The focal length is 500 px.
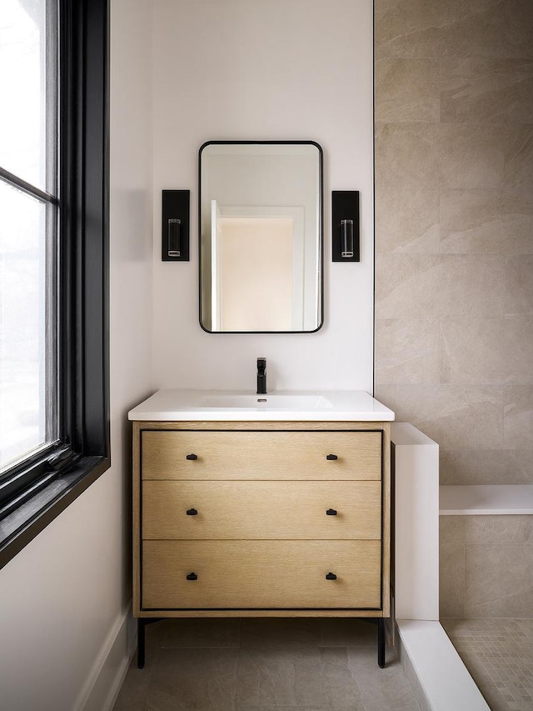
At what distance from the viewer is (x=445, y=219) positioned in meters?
2.22

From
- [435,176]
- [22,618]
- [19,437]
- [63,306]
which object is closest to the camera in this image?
[22,618]

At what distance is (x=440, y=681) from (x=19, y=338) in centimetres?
155

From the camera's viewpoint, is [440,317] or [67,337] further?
[440,317]

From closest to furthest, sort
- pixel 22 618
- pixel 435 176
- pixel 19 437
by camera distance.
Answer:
pixel 22 618 → pixel 19 437 → pixel 435 176

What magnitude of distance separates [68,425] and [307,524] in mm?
843

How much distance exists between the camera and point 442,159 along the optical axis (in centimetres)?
221

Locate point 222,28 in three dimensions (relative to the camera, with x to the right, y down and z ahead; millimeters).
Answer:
(-192, -1437, 2199)

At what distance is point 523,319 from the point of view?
2234 millimetres

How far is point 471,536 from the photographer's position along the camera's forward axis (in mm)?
1965

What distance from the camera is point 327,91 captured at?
2.21 meters

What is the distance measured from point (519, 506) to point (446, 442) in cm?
39

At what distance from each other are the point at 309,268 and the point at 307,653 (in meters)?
1.51

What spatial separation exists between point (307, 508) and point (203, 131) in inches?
65.0

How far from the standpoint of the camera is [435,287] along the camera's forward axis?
2.23 metres

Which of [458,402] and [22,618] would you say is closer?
[22,618]

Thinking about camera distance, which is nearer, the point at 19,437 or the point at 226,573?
the point at 19,437

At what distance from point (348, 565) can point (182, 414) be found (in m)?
0.76

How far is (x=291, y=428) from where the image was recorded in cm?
169

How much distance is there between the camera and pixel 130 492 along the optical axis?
1.86 m

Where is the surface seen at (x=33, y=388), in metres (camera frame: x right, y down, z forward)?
(-0.60, 0.09, 1.28)

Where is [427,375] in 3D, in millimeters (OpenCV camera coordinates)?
(724, 90, 2246)

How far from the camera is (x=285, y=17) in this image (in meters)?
2.20
